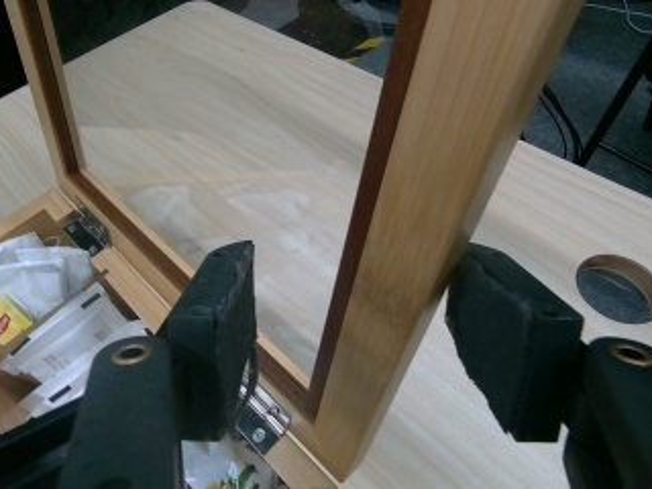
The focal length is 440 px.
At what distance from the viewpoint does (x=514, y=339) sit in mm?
73

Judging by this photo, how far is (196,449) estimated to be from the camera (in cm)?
18.3

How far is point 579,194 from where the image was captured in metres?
0.326

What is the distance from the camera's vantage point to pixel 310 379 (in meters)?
0.149

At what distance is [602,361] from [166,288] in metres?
0.177

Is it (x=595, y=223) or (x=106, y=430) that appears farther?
(x=595, y=223)

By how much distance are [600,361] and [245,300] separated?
0.194 feet

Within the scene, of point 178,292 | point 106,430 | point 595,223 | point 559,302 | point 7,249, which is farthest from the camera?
point 595,223

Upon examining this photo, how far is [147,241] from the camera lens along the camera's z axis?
207mm

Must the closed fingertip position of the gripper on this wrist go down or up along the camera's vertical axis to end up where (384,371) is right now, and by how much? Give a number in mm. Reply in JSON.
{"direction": "down", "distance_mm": 25}

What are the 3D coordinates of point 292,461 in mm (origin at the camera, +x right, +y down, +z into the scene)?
(-13, 80, 163)

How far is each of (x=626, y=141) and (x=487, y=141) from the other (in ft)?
4.680

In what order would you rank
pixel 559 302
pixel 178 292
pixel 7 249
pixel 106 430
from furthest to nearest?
pixel 7 249 → pixel 178 292 → pixel 559 302 → pixel 106 430

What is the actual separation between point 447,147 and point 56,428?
0.244 feet

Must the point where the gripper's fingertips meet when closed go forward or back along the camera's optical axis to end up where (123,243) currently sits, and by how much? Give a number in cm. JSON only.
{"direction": "forward", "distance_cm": 10.4}

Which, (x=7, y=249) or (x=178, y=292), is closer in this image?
(x=178, y=292)

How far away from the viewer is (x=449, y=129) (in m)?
0.074

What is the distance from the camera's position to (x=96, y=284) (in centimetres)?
21.5

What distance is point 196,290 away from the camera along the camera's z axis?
0.079 metres

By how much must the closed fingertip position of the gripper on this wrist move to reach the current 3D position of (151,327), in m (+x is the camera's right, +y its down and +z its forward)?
(-0.084, 0.031, 0.085)

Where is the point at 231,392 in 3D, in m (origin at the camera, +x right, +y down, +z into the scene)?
(-0.016, 0.025, 0.076)

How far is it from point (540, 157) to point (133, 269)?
306 mm

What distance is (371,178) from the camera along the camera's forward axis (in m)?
0.091

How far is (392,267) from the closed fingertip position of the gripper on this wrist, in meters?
0.021

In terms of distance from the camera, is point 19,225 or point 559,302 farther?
point 19,225

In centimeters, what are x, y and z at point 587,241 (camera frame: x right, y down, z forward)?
(17.6, -0.2, 30.2)

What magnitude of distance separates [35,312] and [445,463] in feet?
0.736
